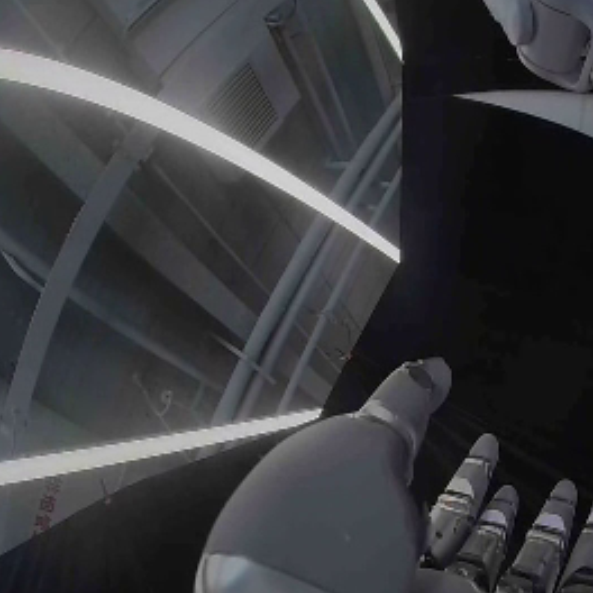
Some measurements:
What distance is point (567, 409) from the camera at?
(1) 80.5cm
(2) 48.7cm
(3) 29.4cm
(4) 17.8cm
(1)
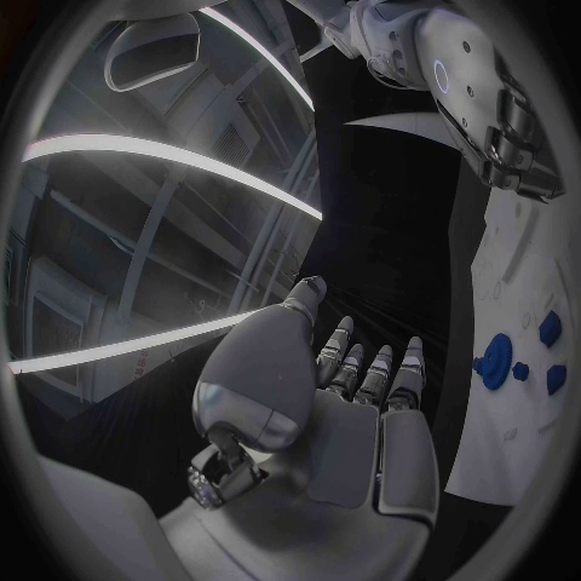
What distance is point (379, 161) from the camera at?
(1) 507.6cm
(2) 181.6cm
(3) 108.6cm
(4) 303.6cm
(3)
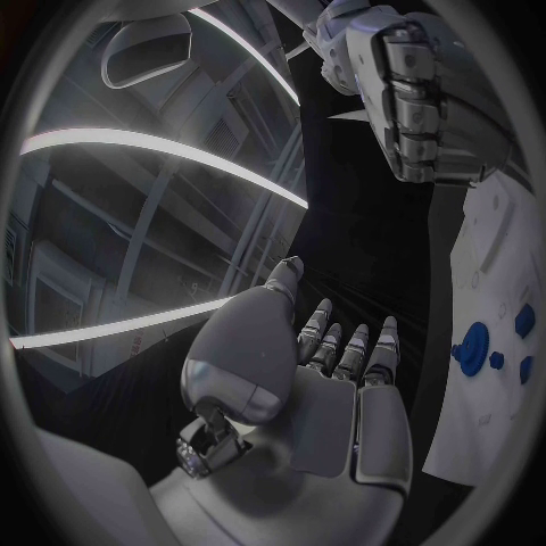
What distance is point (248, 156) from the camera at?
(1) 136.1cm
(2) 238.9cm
(2)
